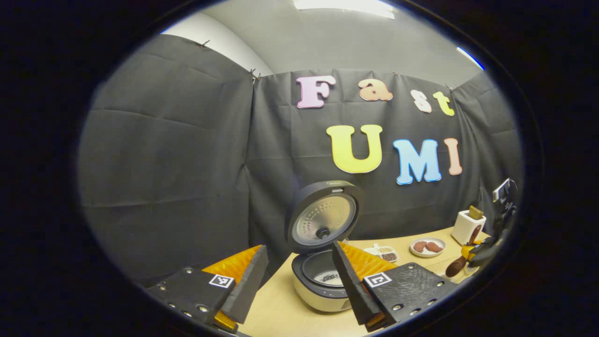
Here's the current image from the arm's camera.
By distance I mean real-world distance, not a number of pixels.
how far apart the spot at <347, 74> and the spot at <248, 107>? ~876 mm
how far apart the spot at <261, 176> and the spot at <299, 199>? ~649 mm
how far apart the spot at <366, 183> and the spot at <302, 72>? ~1134 mm
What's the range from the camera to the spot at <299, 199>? About 352 mm from the camera.
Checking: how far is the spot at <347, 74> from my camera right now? Around 955 mm.
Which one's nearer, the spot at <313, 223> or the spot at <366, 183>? The spot at <313, 223>, by the look of it.
